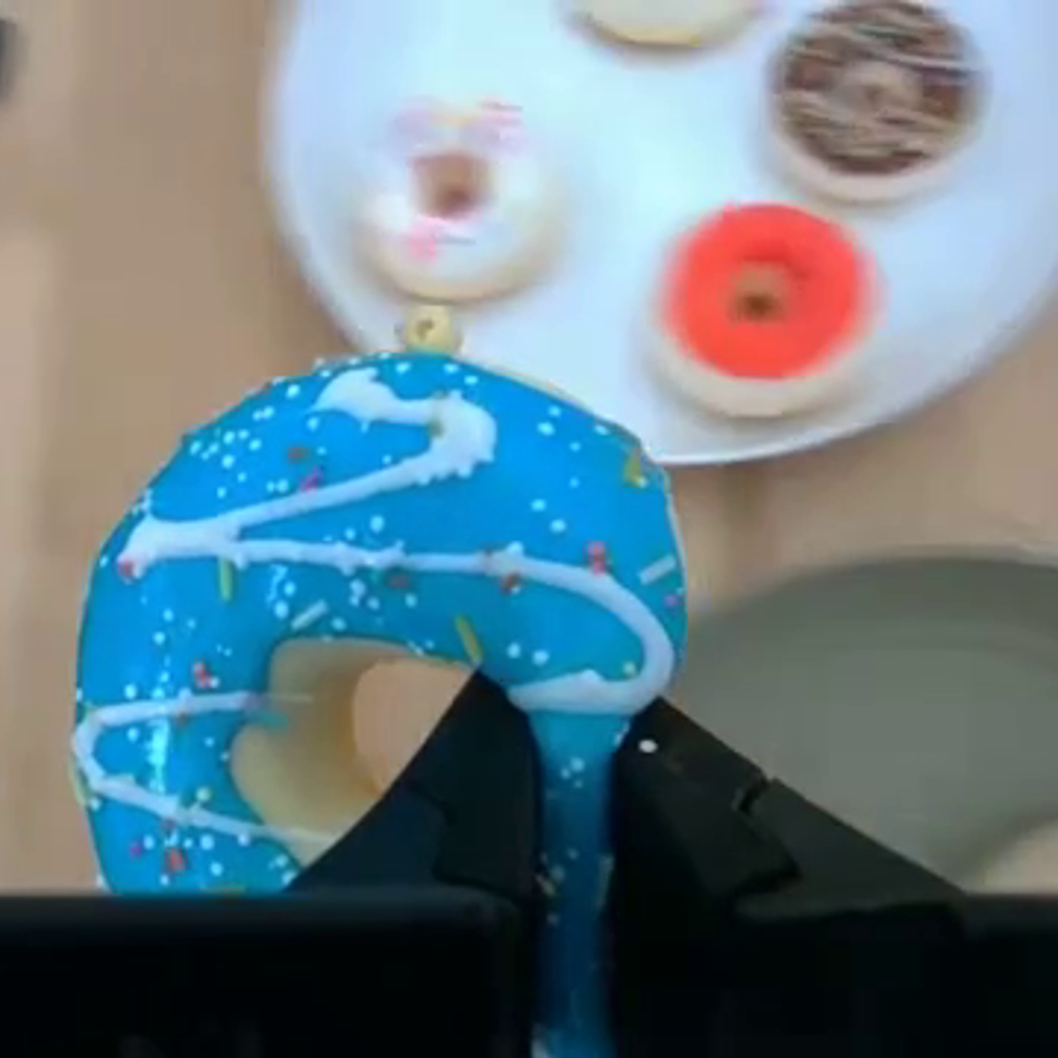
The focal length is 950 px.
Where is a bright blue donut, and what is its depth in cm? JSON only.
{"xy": [380, 624], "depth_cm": 9.0}
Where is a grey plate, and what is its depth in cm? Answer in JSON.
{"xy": [924, 677], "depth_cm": 19.6}
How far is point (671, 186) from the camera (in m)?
0.217
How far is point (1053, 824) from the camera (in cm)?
18.7
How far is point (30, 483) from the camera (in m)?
0.244
